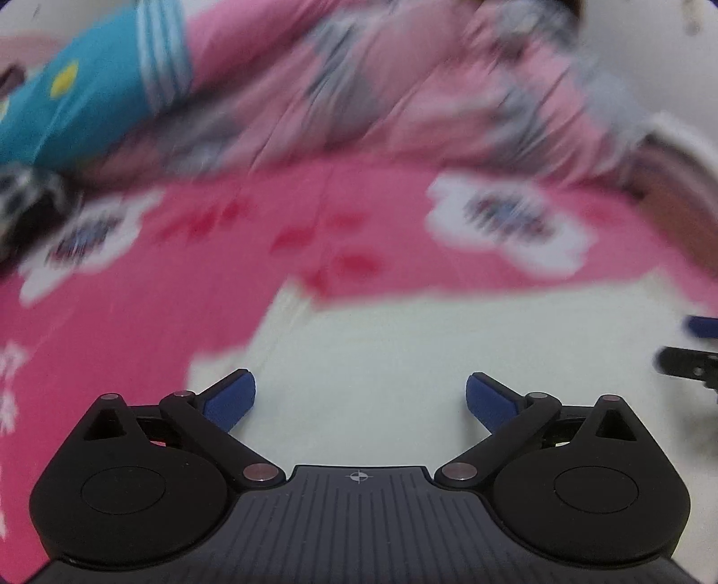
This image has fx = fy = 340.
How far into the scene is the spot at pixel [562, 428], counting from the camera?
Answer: 0.080m or so.
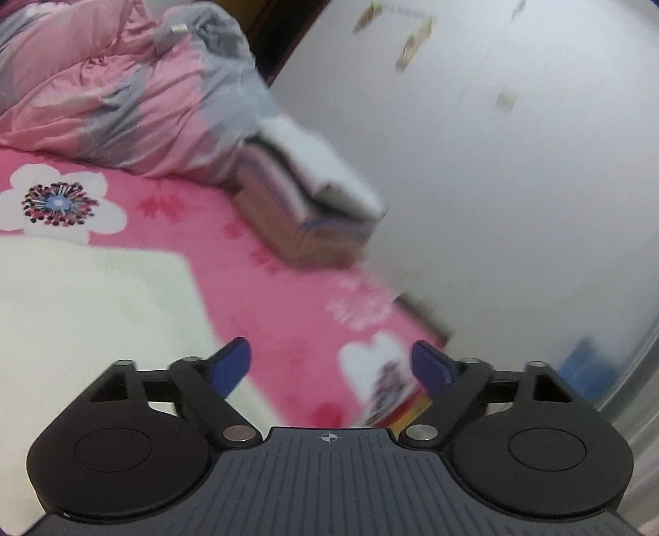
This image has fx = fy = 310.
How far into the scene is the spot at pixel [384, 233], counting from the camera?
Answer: 1.522m or so.
